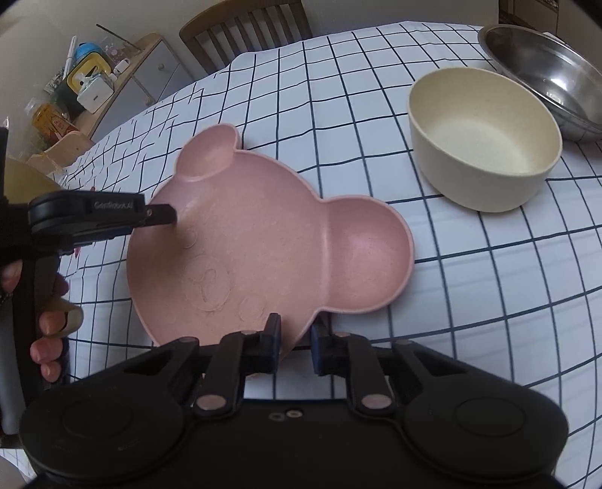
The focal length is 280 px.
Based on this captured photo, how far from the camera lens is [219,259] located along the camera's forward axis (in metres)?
0.196

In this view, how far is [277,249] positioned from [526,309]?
171mm

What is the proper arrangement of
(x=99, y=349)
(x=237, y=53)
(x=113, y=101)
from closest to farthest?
(x=99, y=349) → (x=113, y=101) → (x=237, y=53)

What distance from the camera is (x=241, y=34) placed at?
748 millimetres

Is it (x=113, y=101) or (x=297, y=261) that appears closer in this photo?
(x=297, y=261)

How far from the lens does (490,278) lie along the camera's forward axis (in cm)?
14.9

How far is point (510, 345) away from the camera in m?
0.129

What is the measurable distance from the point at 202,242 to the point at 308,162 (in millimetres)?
110

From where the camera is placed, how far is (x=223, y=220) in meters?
0.201

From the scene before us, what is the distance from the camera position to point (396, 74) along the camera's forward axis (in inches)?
9.66

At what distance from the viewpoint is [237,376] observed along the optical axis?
0.223ft

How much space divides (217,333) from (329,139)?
185 millimetres

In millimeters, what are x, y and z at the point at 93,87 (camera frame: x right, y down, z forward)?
(-522, -436, 480)

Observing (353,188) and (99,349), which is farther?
(99,349)

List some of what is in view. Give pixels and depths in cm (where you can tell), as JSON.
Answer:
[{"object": "empty cream bowl", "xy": [486, 143], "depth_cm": 17.6}, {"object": "pink bear-shaped plate", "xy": [264, 240], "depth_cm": 18.6}, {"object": "steel bowl", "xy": [557, 72]}]

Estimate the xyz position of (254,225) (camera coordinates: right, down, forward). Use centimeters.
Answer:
(-2.9, -2.2, 19.1)

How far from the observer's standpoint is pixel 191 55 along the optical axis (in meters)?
0.818

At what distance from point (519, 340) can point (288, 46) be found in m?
0.458
